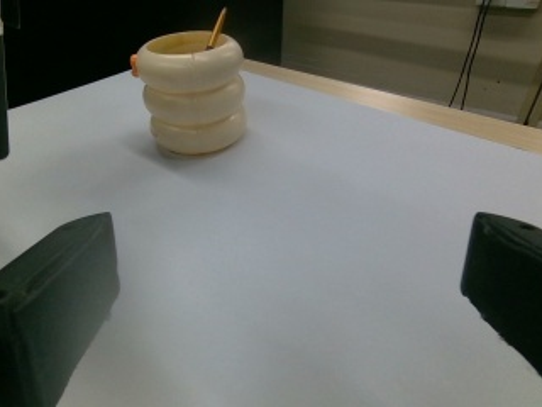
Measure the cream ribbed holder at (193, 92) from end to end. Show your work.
Actual size ~ 12.7 cm
Endpoints: (188, 33), (195, 153)
Apparent size = sqrt((195 - 188)**2 + (153 - 33)**2) = 120 px
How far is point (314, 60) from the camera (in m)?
1.63
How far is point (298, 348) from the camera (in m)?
0.20
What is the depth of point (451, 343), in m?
0.20
